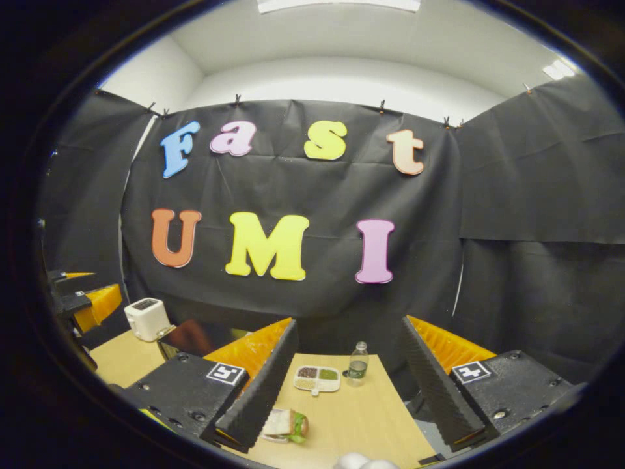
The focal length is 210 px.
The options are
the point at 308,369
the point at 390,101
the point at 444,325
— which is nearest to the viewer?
the point at 308,369

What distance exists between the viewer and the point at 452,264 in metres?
0.772

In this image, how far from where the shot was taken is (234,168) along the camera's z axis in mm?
880

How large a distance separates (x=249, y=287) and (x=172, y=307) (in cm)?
49.4

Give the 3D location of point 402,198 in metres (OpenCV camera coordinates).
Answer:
(0.377, -0.175, 0.825)

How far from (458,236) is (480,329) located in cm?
48.6

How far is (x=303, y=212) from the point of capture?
0.873 meters

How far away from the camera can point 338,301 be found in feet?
2.680

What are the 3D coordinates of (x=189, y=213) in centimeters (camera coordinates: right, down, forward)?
(-59.4, -11.5, 87.4)

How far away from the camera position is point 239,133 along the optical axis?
889 mm

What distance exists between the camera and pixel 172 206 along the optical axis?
88.0 cm

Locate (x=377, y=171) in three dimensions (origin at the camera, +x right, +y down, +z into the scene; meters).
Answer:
(0.273, -0.312, 0.842)

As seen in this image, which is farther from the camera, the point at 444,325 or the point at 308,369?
the point at 444,325

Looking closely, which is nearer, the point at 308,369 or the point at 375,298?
the point at 308,369

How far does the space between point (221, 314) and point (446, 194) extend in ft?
3.953

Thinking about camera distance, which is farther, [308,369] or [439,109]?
[439,109]

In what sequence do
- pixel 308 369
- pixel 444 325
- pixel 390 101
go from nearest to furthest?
1. pixel 308 369
2. pixel 444 325
3. pixel 390 101

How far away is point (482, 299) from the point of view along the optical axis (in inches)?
22.70

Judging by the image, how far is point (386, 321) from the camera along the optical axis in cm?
79.8

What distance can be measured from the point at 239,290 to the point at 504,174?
1.211 metres

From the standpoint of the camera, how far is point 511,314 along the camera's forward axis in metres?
0.402

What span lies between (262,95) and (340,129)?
53.5cm

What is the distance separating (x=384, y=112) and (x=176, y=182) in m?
1.157
